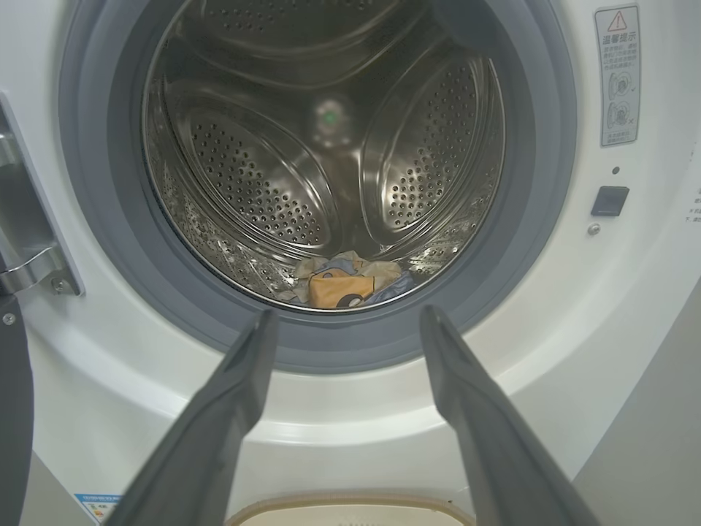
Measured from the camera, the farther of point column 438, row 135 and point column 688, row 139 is point column 438, row 135.
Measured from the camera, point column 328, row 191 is 54.2 centimetres away.
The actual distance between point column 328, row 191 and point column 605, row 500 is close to 59.9 centimetres.
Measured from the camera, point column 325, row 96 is 47.5 centimetres away.
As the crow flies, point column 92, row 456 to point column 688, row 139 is 53.7 centimetres.
